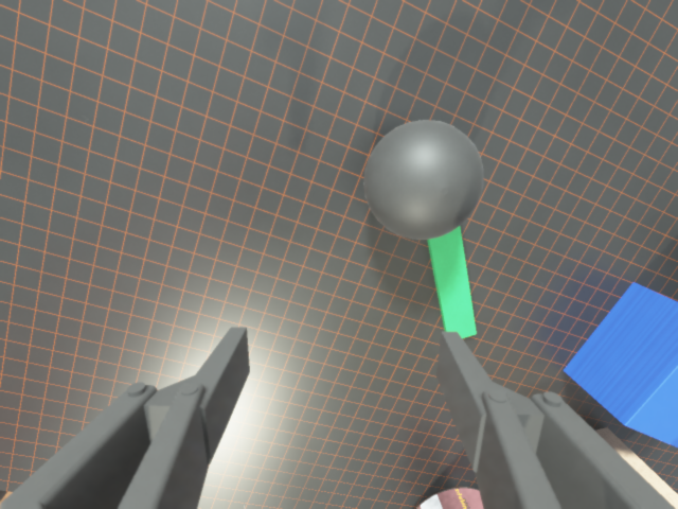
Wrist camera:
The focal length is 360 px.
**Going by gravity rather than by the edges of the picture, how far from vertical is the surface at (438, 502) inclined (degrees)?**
0

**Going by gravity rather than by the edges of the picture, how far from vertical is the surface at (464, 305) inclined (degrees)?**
90

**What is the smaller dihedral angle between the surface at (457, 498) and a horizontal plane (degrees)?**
90

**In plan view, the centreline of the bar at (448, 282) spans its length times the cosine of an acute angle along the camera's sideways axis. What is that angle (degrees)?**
75

